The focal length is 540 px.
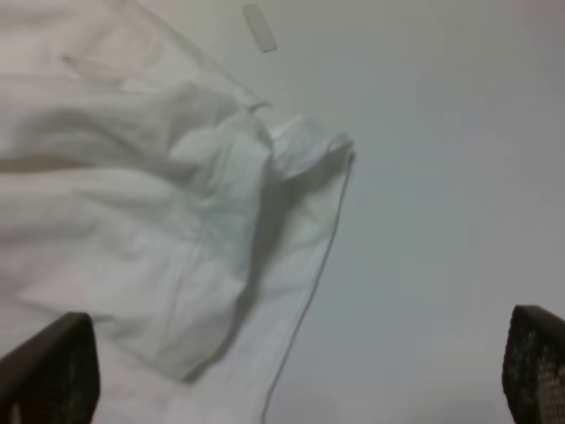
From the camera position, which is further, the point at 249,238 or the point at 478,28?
the point at 478,28

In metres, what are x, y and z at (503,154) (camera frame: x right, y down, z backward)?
(0.160, -0.043, -0.396)

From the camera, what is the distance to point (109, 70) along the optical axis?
32.3 cm

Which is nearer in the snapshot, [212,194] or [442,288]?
[212,194]

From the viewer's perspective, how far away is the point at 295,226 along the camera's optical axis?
356 millimetres

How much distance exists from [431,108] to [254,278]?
17.2 cm

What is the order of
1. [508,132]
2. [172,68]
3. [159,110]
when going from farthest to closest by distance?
[508,132]
[172,68]
[159,110]

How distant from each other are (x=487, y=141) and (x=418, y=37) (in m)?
0.09

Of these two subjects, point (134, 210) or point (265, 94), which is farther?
point (265, 94)

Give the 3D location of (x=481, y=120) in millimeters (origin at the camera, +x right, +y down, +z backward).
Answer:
(142, -66, -391)

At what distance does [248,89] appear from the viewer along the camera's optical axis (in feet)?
1.13

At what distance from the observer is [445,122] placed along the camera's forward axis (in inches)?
15.10

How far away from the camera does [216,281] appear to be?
11.94 inches

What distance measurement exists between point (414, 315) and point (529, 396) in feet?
0.87

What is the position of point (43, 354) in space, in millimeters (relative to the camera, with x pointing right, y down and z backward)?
(-45, 26, -101)

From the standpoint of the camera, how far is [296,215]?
356 mm

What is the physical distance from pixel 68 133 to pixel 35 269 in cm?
8.8

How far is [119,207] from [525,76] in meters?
0.30

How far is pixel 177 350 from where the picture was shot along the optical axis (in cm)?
30.1

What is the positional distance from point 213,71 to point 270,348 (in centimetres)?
18.2

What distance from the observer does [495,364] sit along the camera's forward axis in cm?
39.6

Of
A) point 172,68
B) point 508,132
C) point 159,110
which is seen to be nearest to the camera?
point 159,110

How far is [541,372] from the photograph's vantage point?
4.47 inches
